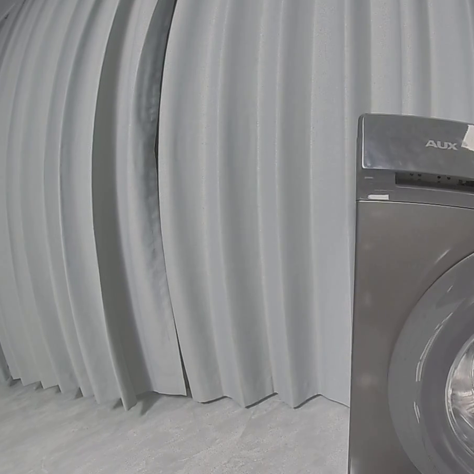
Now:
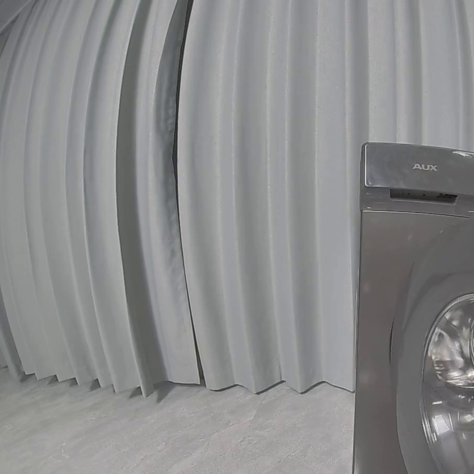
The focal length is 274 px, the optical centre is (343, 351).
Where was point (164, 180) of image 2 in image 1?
[144, 174]
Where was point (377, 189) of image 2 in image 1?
[378, 172]
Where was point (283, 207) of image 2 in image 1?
[273, 201]
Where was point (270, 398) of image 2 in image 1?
[260, 412]
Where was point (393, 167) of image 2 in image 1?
[399, 144]
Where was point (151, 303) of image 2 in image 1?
[133, 308]
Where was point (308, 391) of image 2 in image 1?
[302, 406]
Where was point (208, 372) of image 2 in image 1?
[193, 383]
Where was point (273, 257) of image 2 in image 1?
[263, 258]
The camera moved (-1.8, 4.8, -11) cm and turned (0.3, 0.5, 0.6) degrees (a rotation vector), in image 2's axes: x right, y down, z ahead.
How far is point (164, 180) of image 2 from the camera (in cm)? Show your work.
In image 1: (144, 174)
Lens distortion: too large to triangulate
Depth by eye ≈ 81.9 cm
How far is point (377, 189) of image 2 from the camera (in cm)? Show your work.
In image 1: (378, 172)
Lens distortion: too large to triangulate
Depth by eye ≈ 42.8 cm
